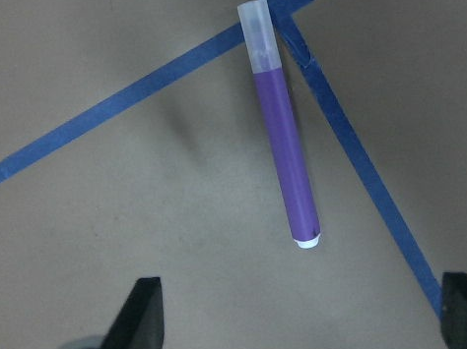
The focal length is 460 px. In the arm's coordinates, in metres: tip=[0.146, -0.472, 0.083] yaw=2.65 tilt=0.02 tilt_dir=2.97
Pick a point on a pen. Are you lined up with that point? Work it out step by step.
Pen: at (255, 19)
Going straight down, the gripper lands at: (285, 212)
Offset right in the picture ≈ -0.013 m
Offset up in the picture ≈ 0.101 m
Picture right, in the arm's axes = (cos(yaw), sin(yaw)) = (cos(2.65), sin(2.65)) = (-0.882, 0.472)
Picture up, in the arm's axes = (-sin(yaw), cos(yaw)) = (-0.472, -0.882)
Move = offset right * picture right + offset up * picture up = -0.013 * (-0.882, 0.472) + 0.101 * (-0.472, -0.882) = (-0.036, -0.095) m
Goal = tip + move = (0.146, -0.472) + (-0.036, -0.095) = (0.110, -0.567) m
Length of the move = sqrt((-0.036)^2 + (-0.095)^2) = 0.102 m
Lined up (within 0.02 m)? 0.102 >= 0.02, so no
